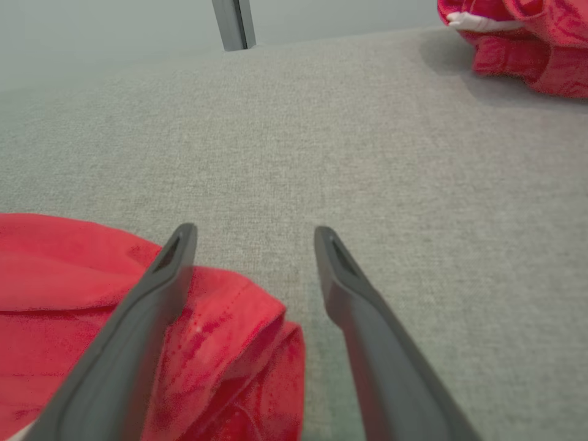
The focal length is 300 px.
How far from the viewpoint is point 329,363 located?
0.113 m

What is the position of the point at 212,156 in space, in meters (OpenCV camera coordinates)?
(-0.051, -0.040, 0.182)

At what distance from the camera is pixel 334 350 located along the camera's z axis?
0.115 metres

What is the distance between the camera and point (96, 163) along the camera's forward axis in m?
0.189

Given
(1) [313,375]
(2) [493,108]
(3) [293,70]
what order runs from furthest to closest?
(3) [293,70], (2) [493,108], (1) [313,375]

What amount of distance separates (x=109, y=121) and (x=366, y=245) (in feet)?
0.716

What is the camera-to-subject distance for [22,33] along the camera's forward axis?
52.3 cm

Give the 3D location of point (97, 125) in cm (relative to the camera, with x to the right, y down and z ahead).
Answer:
(-15.8, -7.7, 22.1)

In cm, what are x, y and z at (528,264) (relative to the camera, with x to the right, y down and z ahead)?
(9.6, 1.8, 13.3)

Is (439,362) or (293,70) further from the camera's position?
(293,70)

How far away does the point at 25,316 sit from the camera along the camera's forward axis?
124 mm

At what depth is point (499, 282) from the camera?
0.422 ft

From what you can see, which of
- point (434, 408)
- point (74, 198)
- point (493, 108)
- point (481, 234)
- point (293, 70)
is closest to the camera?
point (434, 408)

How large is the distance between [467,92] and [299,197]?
14.0 cm

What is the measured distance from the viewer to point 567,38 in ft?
0.521

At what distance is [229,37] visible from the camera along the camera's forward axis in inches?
21.69

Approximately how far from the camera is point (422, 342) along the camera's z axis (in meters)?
0.116

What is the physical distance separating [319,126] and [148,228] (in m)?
0.121

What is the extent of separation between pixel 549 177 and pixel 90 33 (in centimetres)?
72.9

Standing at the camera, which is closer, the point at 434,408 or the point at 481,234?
the point at 434,408

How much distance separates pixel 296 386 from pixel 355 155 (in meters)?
0.123

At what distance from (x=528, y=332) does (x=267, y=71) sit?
0.799ft
